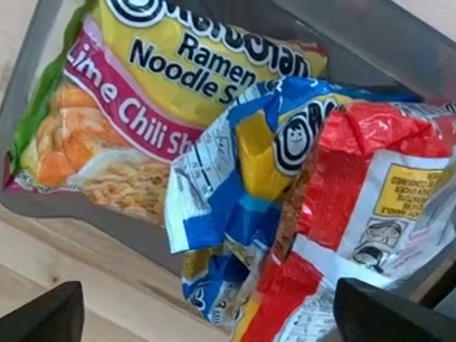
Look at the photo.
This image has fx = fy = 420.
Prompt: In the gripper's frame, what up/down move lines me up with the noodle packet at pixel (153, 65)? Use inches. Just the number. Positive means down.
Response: -2.3

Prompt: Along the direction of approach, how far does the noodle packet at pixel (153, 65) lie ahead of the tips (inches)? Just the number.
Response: 2.8

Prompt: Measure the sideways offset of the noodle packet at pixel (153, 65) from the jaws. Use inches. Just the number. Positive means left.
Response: 0.8

